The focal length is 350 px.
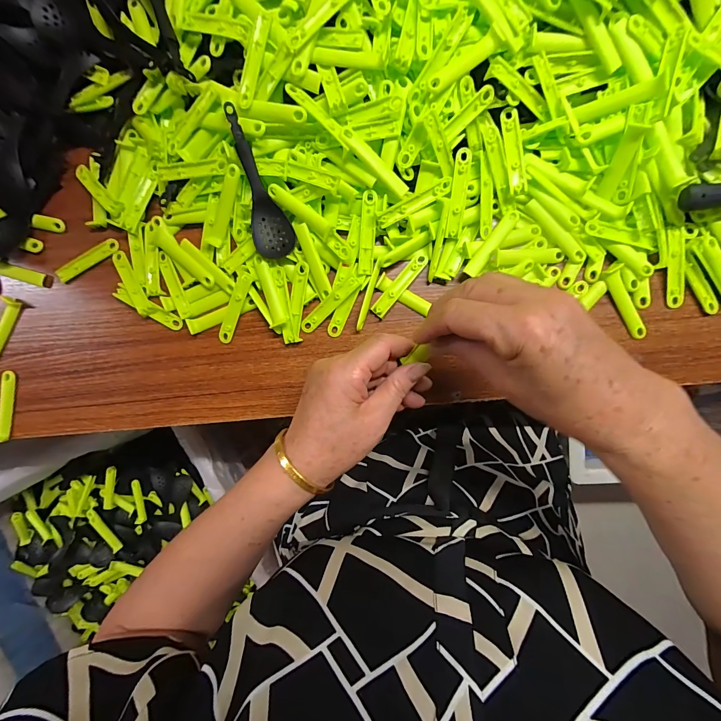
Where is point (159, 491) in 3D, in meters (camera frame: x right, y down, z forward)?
(-0.376, 0.246, 0.648)

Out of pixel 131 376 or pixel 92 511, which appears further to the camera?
pixel 92 511

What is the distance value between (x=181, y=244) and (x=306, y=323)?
15.2 centimetres

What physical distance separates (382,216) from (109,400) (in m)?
0.347

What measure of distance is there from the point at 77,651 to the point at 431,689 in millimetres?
210

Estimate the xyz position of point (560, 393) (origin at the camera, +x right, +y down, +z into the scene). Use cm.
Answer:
(11.3, 1.9, 19.5)

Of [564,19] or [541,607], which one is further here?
[564,19]

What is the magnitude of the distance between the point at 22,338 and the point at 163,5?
36.2 cm

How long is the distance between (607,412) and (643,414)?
2.1 centimetres

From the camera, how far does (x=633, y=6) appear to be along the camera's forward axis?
285 mm

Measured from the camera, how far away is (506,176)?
0.321 meters

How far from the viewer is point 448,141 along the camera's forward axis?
307mm

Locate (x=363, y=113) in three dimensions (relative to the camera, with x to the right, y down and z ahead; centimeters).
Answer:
(0.2, -21.9, 30.7)

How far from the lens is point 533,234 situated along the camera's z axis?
336 millimetres

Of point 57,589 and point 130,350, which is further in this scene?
point 57,589

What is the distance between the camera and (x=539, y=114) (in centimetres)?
31.6

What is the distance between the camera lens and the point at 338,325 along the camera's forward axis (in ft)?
1.161

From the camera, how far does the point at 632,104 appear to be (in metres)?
0.292

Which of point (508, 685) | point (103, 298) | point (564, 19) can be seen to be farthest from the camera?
point (103, 298)

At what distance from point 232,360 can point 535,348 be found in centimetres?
29.0

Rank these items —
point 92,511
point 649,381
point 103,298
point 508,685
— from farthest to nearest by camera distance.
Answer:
point 92,511, point 103,298, point 649,381, point 508,685

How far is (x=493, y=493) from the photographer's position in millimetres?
378

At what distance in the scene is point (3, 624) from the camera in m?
0.733
